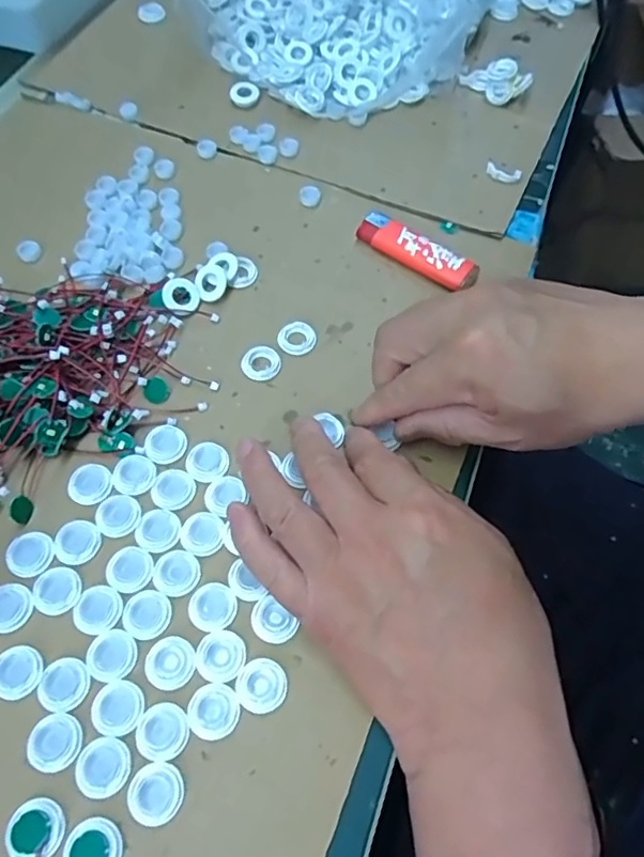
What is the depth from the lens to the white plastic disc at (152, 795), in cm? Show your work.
Edges: (155, 762), (155, 827)
Physical size across the view ~ 2.8 cm
Size in the image = 827 - 762 = 65 px
Focal length ~ 600 px
Distance from the camera = focal length * physical size / size in the image = 600 * 2.8 / 65 = 25.8 cm
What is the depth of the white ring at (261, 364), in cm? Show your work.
Edges: (240, 364), (282, 364)
Physical size across the view ~ 2.5 cm
Size in the image = 282 - 240 = 42 px
Distance from the camera = focal length * physical size / size in the image = 600 * 2.5 / 42 = 35.7 cm
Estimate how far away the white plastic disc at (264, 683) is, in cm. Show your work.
Edges: (261, 658), (261, 715)
Physical size across the view ~ 2.6 cm
Size in the image = 715 - 658 = 57 px
Distance from the camera = focal length * physical size / size in the image = 600 * 2.6 / 57 = 27.4 cm
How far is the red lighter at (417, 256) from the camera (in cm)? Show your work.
Edges: (361, 222), (474, 283)
Physical size across the view ~ 8.5 cm
Size in the image = sqrt((474 - 361)**2 + (283 - 222)**2) = 128 px
Distance from the camera = focal length * physical size / size in the image = 600 * 8.5 / 128 = 39.8 cm
